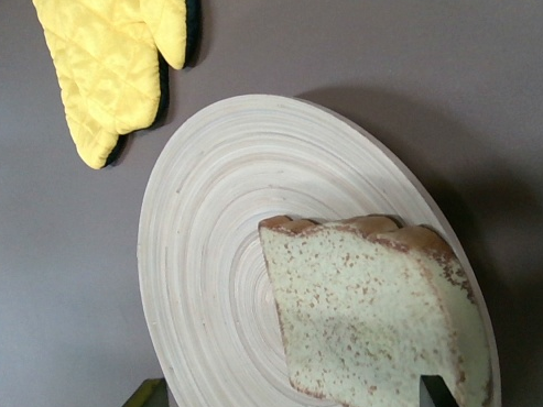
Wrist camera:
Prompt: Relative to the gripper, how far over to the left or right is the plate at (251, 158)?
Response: 3.3 cm to the left.

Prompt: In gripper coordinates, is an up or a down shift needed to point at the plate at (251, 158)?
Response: Up.

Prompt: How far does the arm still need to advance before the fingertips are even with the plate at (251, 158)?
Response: 12.1 cm.

